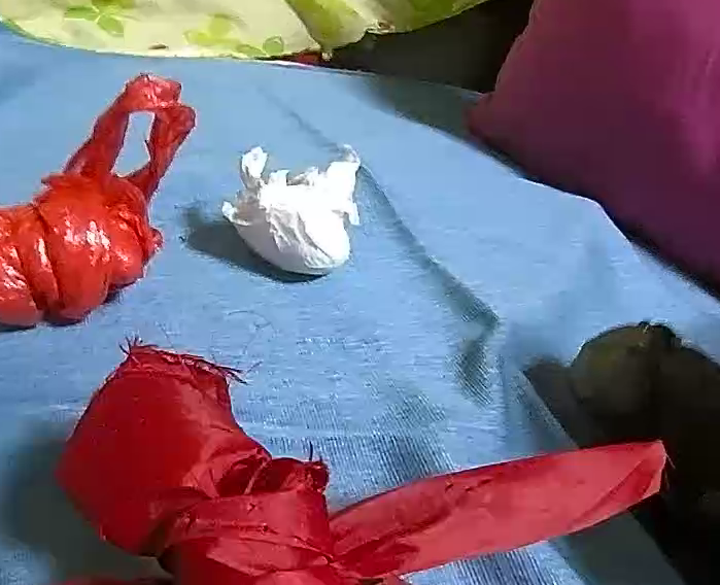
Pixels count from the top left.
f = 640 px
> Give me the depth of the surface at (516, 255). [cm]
roughly 35.3 cm
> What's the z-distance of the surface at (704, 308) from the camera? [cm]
roughly 41.6 cm
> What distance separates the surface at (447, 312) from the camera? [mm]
roughly 283 mm
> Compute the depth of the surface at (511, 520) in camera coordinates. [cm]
roughly 13.4 cm
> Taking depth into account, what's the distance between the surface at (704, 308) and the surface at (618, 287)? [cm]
roughly 10.2 cm
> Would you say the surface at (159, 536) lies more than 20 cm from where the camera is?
no
